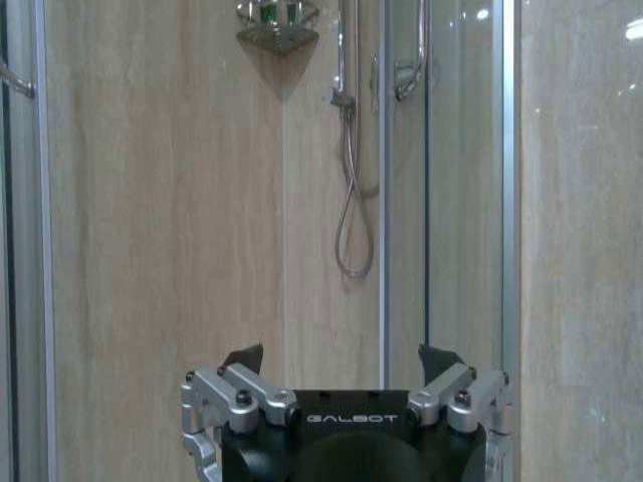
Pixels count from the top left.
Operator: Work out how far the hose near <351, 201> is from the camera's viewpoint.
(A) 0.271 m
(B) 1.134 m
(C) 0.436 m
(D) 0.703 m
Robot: (B) 1.134 m
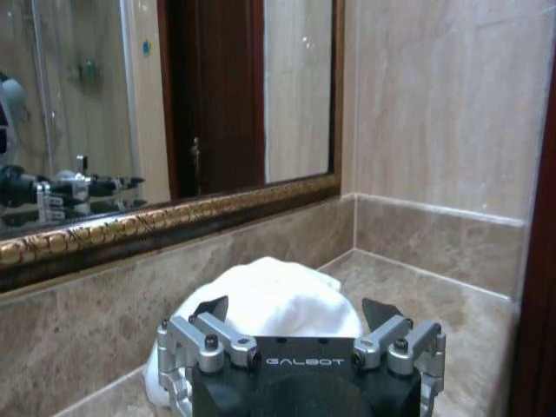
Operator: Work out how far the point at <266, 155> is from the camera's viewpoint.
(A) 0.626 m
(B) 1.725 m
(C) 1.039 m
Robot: (C) 1.039 m
